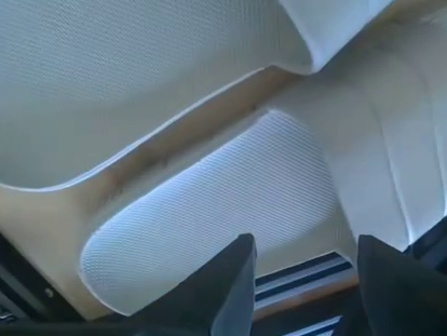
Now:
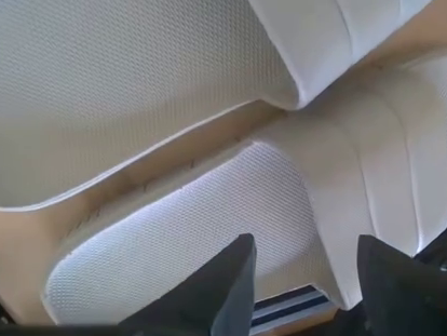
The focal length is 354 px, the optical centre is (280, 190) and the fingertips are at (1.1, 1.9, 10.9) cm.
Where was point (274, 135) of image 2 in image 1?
[289, 102]
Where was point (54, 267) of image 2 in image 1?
[86, 242]
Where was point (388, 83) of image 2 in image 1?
[408, 39]
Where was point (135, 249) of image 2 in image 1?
[161, 222]
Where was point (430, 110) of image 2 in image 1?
out of view
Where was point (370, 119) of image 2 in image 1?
[390, 79]
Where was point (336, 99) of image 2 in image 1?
[352, 60]
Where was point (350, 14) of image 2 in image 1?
out of view
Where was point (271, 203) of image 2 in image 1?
[291, 172]
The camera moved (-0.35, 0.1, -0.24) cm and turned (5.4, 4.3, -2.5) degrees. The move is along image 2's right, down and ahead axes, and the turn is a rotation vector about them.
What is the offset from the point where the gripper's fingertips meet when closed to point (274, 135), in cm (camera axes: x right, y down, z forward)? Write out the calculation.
Match in image 1: (289, 102)
Lens distortion: small
With the camera's turn undone = (289, 102) rotated by (-5.4, -4.3, 2.5) degrees = (266, 137)
Parallax in x = 266 − 274 = -8 px, too small to triangulate
Estimated depth ≈ 15.7 cm
Right of the camera = (x − centre x) × depth ÷ focal length = (274 − 280) × 15.7 ÷ 354 = -0.3 cm
Down from the camera = (y − centre y) × depth ÷ focal length = (135 − 190) × 15.7 ÷ 354 = -2.4 cm
Offset = (right, down, depth) − fingertips = (-0.3, -2.4, 15.7) − (1.1, 1.9, 10.9) = (-1.4, -4.3, 4.8) cm
Would closing now pinch that exact spot? no
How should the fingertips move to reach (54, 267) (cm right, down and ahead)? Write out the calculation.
Match in image 1: (86, 242)
Lens distortion: small
With the camera's turn undone = (86, 242) rotated by (-5.4, -4.3, 2.5) degrees = (43, 270)
Parallax in x = 43 − 54 = -11 px
Pixels from centre = 43 − 280 = -237 px
Depth = (focal length × move right − pixels from centre × move ahead) ÷ parallax = (354 × (-0.35) − (-237) × (-0.24)) ÷ (-11) = (-123.9 − 56.88) ÷ (-11) = -180.78 ÷ (-11) = 16.4 cm
Right of the camera ≈ -10.6 cm
Down from the camera ≈ 3.6 cm
Offset = (right, down, depth) − fingertips = (-10.6, 3.6, 16.4) − (1.1, 1.9, 10.9) = (-11.7, 1.7, 5.5) cm
Would closing now pinch that exact spot? no
